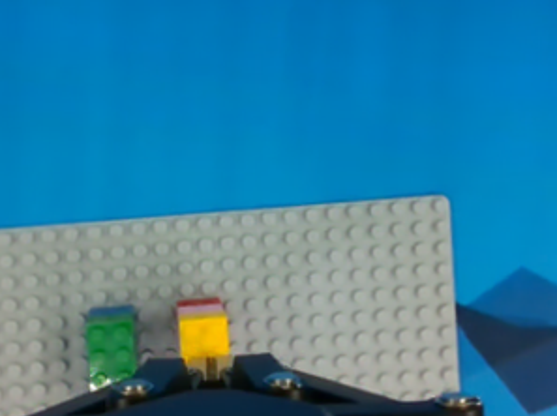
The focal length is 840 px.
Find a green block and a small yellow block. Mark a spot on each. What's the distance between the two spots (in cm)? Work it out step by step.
Green block: pixel (111, 351), depth ≈ 29.2 cm
Small yellow block: pixel (203, 328), depth ≈ 28.8 cm
Difference in the image plane ≈ 3.3 cm
Depth difference = 29.2 − 28.8 = 0.4 cm
Distance = √(difference in the image plane² + depth difference²) = √(3.3² + 0.4²) = 3.3 cm
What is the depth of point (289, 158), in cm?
31.1
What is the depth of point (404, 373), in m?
0.32
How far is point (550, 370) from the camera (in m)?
0.32
